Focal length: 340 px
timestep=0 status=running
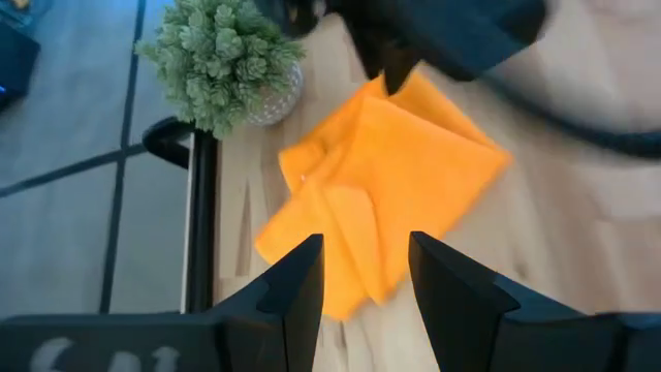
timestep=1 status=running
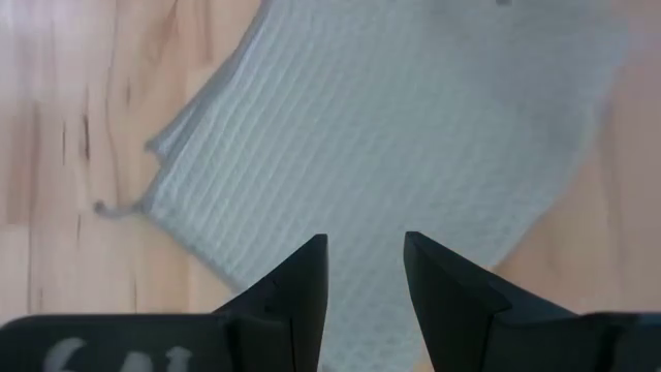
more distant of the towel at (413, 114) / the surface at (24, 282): The surface at (24, 282).
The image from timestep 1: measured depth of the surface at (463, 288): 7 cm.
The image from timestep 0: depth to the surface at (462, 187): 28 cm.
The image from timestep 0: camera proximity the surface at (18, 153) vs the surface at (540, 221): The surface at (540, 221).
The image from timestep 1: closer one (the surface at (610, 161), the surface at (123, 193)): The surface at (610, 161).
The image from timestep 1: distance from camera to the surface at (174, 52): 21 cm.
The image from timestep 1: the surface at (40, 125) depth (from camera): 24 cm.
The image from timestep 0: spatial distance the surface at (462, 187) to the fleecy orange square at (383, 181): 7 cm.
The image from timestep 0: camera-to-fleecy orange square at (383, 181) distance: 31 cm.
